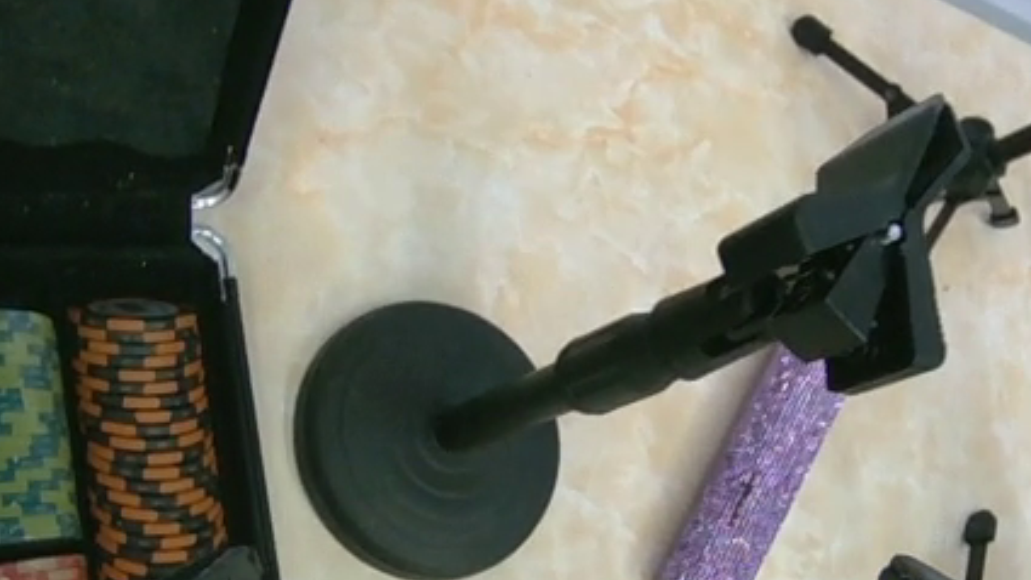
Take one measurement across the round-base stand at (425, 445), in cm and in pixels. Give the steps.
Real size ≈ 10.6 cm
Edge pixels: (374, 311), (474, 571)
Size in pixels = √((474 - 374)² + (571 - 311)²) = 279 px
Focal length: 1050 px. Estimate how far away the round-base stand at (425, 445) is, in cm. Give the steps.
Depth = focal length · real size / size in pixels = 1050 · 10.6 / 279 = 39.9 cm
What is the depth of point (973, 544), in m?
0.592
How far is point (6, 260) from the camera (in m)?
0.307
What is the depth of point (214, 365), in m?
0.345
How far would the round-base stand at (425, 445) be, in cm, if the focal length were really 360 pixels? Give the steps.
Depth = focal length · real size / size in pixels = 360 · 10.6 / 279 = 13.7 cm
